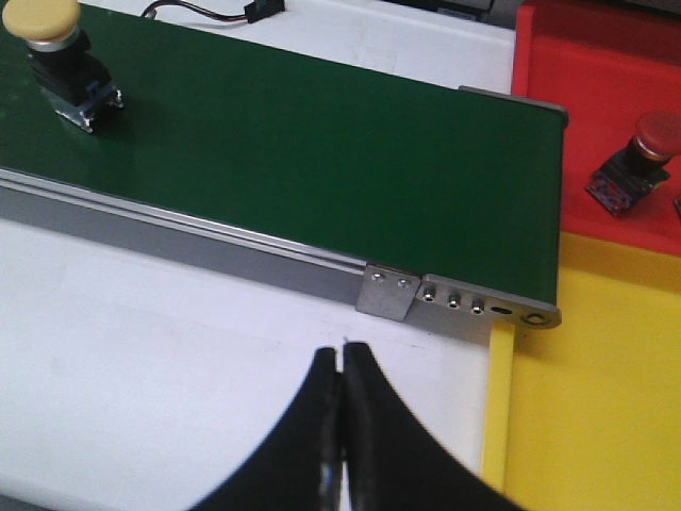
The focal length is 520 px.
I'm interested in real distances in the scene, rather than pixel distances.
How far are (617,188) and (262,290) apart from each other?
0.27 meters

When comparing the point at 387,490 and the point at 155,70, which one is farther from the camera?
the point at 155,70

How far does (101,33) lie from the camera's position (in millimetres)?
374

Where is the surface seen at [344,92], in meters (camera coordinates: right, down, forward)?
(0.005, -0.105, 0.364)

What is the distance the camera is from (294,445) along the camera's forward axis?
0.07m

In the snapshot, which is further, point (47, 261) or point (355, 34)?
point (355, 34)

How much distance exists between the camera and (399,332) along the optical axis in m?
0.36

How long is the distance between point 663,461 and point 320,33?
0.43 m

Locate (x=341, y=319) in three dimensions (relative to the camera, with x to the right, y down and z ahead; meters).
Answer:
(0.003, 0.052, 0.359)

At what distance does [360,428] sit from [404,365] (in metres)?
0.27

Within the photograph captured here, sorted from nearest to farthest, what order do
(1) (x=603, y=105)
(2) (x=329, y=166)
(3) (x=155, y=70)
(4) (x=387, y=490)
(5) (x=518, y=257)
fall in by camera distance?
(4) (x=387, y=490) → (5) (x=518, y=257) → (2) (x=329, y=166) → (3) (x=155, y=70) → (1) (x=603, y=105)

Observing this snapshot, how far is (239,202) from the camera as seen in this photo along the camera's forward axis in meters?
0.32

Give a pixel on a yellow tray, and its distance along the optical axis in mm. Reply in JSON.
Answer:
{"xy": [596, 415], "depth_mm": 335}

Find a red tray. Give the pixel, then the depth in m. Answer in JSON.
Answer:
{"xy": [590, 75], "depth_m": 0.488}

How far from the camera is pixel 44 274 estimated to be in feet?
1.19

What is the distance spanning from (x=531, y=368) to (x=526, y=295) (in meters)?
0.07

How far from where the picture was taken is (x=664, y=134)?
13.90 inches

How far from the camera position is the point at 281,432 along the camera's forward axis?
0.08m

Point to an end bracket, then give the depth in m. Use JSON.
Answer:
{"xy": [457, 305], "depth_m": 0.303}

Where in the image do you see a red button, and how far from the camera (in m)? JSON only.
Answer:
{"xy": [642, 159], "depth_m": 0.365}

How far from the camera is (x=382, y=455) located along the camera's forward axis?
0.07 meters
